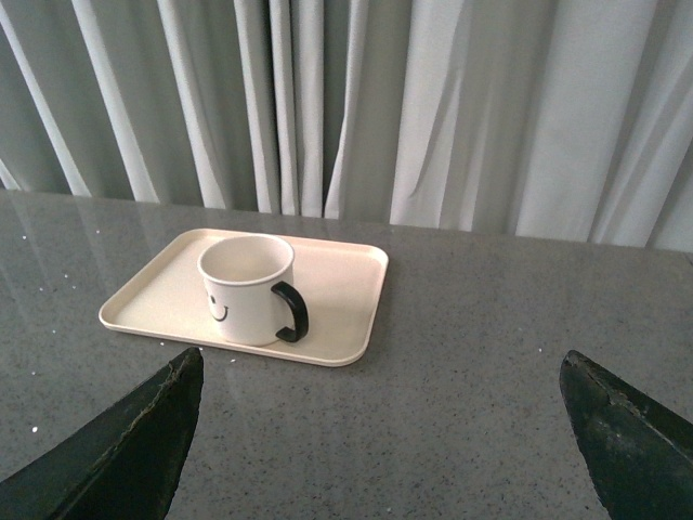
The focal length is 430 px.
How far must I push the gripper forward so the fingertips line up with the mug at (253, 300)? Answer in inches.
10.1

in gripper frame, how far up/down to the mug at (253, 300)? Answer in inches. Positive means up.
-6.3

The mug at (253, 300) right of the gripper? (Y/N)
N

